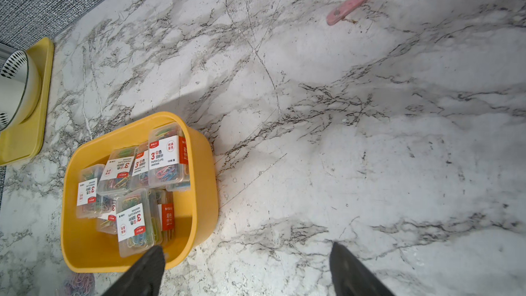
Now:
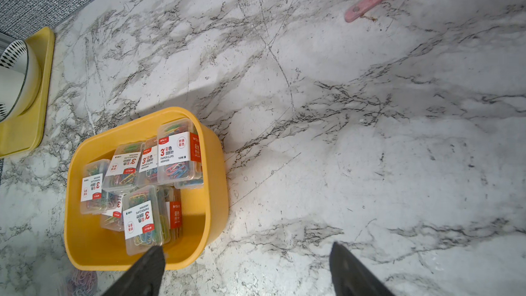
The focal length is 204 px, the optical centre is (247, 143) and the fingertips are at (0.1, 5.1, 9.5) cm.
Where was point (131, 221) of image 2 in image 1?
[124, 224]
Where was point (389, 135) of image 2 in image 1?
[371, 134]
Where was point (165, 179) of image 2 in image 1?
[156, 182]
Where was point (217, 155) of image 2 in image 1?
[206, 158]
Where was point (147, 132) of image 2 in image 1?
[140, 137]
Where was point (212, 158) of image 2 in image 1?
[200, 161]
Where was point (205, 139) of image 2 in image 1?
[192, 142]
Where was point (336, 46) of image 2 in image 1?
[319, 49]
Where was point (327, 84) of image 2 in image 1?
[311, 86]
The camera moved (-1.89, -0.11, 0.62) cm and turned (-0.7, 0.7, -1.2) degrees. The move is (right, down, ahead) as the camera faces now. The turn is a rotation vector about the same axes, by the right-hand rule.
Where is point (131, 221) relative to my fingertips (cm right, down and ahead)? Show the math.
In image 1: (124, 224)
Lens distortion: small, but non-square pixels can throw off triangulation
Depth by eye ≈ 25.6 cm
Right of the camera ≈ -14.5 cm
Down from the camera ≈ 9.2 cm
Offset = (right, down, depth) - fingertips = (-14.5, 9.2, 25.6) - (0.1, 5.1, 9.5) = (-14.6, 4.1, 16.1) cm
Would closing now pinch that exact spot? no
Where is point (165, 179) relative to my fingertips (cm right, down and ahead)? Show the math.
In image 1: (156, 182)
Lens distortion: small
Corrected for the turn = (156, 182) rotated by (0.7, -0.7, 1.2) degrees = (152, 178)
Disparity in x = 152 - 165 = -13 px
Pixels from centre = 152 - 247 = -95 px
Depth = (focal length × move right - pixels from centre × move ahead) / disparity = (204 × (-1.89) - (-95) × 0.62) / (-13) = (-385.56 - (-58.9)) / (-13) = -326.66 / (-13) = 25.1 cm
Right of the camera ≈ -10.2 cm
Down from the camera ≈ 4.2 cm
Offset = (right, down, depth) - fingertips = (-10.2, 4.2, 25.1) - (0.1, 5.1, 9.5) = (-10.3, -0.9, 15.6) cm
Would closing now pinch that exact spot? no
